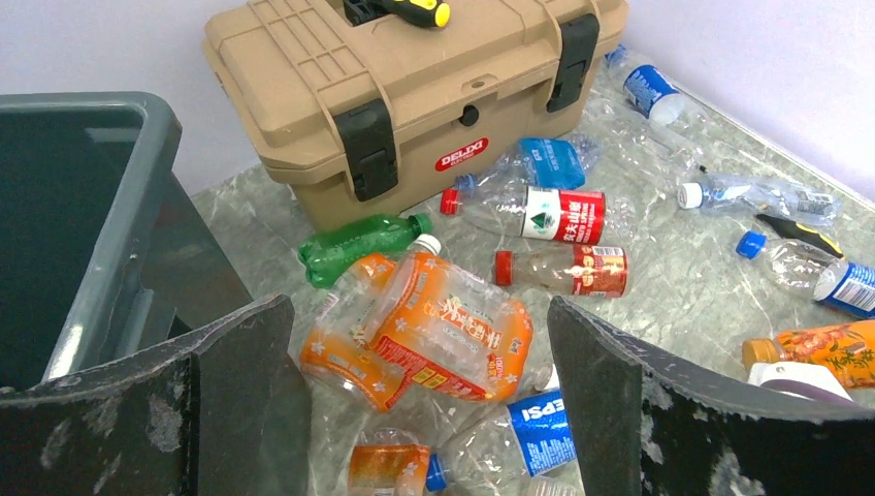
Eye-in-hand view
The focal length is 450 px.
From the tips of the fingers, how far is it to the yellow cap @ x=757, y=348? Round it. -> 44 centimetres.
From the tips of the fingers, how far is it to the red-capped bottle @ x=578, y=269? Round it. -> 37 centimetres.
